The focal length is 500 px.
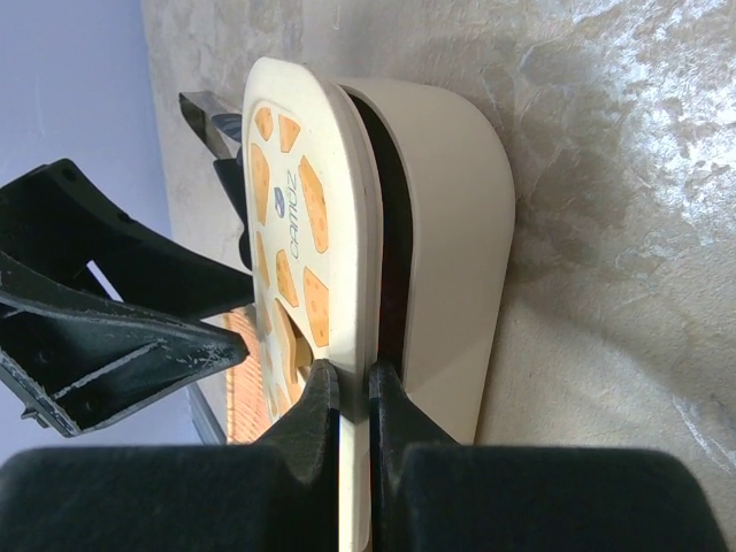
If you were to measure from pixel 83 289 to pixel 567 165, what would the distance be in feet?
0.744

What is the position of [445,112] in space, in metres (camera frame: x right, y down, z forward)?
(0.023, -0.048, 0.147)

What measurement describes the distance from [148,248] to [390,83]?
154 mm

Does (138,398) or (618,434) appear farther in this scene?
(138,398)

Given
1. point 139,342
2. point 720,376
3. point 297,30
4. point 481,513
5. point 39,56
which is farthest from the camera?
point 39,56

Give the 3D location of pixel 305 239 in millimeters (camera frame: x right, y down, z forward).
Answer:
(-18, -11, 147)

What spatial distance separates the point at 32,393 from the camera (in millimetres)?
200

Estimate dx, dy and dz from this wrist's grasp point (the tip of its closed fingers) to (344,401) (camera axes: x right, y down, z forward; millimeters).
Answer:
(-1, -3, -50)

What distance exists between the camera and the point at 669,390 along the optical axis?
0.126 meters

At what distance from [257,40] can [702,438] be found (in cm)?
28.9

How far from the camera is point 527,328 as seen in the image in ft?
0.532

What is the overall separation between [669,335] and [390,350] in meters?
0.072

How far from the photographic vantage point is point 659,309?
124mm

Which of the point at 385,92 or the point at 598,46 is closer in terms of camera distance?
the point at 598,46

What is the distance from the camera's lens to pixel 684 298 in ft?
0.388

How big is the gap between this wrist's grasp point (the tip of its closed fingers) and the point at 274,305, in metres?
0.060

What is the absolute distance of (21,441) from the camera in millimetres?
656

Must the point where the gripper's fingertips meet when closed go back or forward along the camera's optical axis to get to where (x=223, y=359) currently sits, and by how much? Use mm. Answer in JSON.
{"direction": "forward", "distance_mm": 64}

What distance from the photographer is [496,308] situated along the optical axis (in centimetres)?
16.5

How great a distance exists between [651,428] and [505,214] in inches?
2.77

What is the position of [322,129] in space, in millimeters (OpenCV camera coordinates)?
(-11, -36, 122)

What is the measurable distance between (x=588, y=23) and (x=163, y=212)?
23.96 inches

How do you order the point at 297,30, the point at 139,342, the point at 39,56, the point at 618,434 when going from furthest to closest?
the point at 39,56 → the point at 297,30 → the point at 139,342 → the point at 618,434

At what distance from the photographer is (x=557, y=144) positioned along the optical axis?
13.9cm

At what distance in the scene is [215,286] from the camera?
0.253 meters

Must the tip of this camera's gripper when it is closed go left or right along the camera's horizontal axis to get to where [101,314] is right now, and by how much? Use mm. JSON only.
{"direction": "left", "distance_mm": 102}

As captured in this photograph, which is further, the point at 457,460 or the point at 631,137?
the point at 631,137
